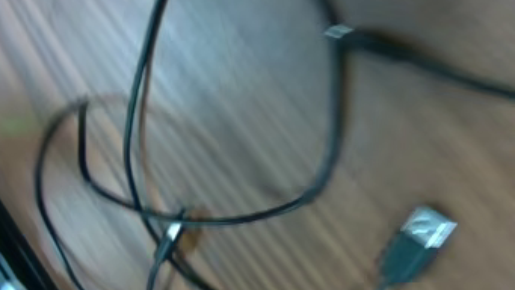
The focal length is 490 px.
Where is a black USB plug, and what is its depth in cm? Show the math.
Location: (417, 242)
Edges: (395, 235), (431, 261)
Size in pixels = sqrt((431 - 395)**2 + (261 - 235)**2) = 44 px
Actual size ~ 1.6 cm
Distance from the camera = focal length * actual size / size in pixels = 490 * 1.6 / 44 = 17.8 cm
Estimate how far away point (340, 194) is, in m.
0.202
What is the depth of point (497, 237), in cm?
17.3
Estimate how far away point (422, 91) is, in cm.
17.6
